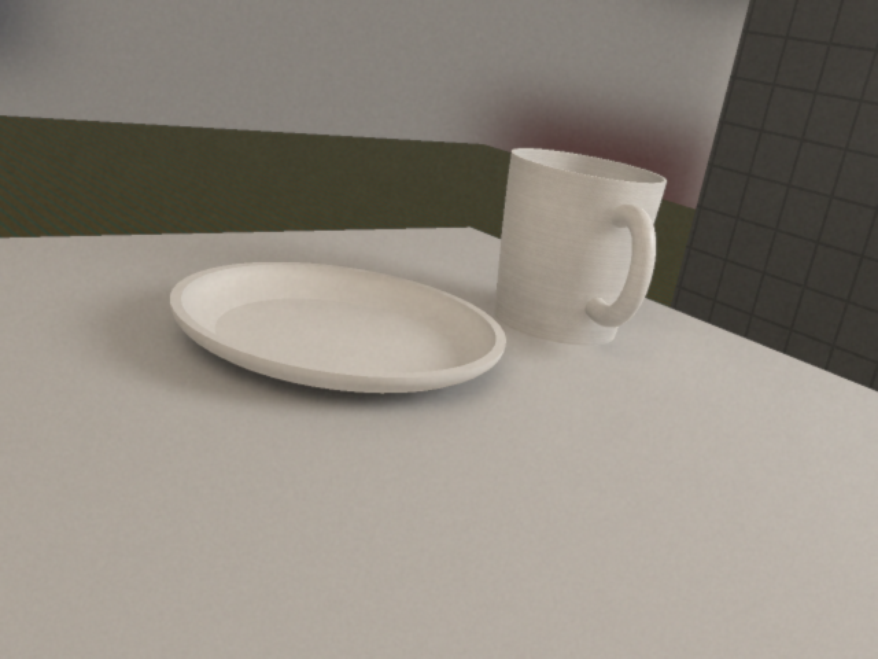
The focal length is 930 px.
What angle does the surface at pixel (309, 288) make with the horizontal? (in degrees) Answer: 27 deg
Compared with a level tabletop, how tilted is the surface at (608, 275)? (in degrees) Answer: 85 deg
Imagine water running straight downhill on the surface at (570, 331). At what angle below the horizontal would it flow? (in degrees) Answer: 84 deg
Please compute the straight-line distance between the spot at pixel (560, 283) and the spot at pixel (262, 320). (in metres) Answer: 0.133 meters
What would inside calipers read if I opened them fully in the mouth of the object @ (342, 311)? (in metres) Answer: 0.124 meters
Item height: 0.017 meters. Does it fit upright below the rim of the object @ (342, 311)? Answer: nope
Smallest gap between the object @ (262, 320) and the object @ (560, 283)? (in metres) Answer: 0.030 meters
